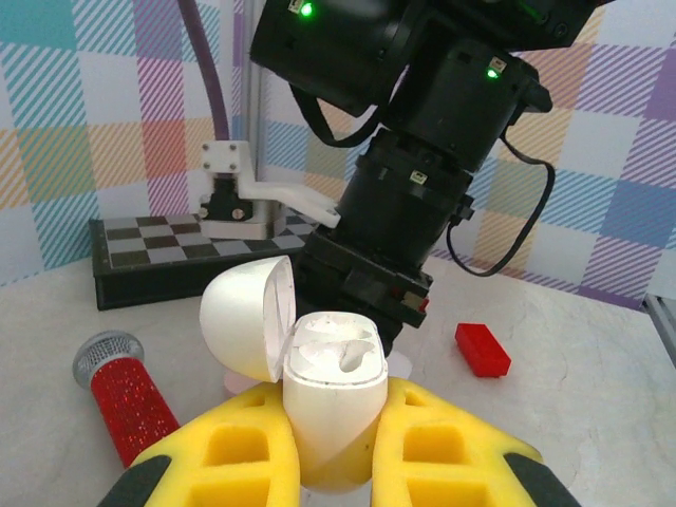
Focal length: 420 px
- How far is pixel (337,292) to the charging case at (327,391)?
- Roughly 13.7 centimetres
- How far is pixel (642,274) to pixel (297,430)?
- Roughly 74.1 centimetres
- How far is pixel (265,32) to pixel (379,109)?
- Roughly 6.4 centimetres
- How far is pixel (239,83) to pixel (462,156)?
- Roughly 70.0 centimetres
